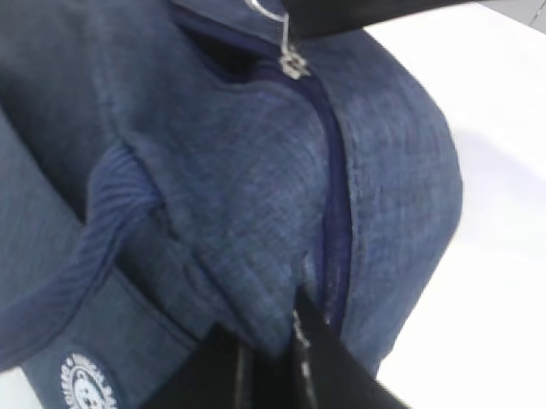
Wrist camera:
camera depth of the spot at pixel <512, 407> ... 11.1 inches
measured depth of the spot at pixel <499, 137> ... 16.6 inches
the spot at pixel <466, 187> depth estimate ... 14.9 inches
